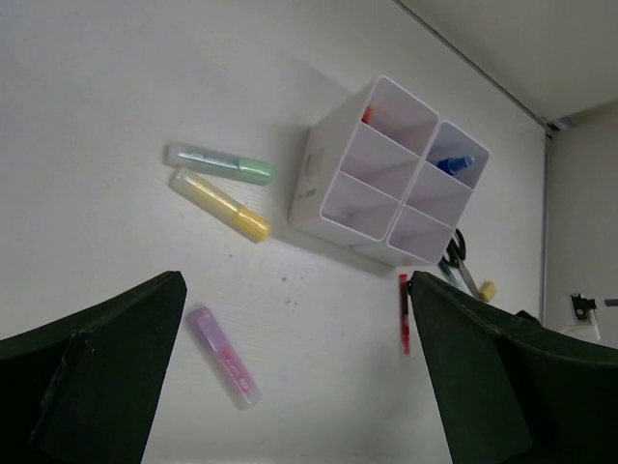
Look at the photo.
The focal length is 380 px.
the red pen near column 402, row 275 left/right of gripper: right
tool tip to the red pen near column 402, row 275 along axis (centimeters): 21.8
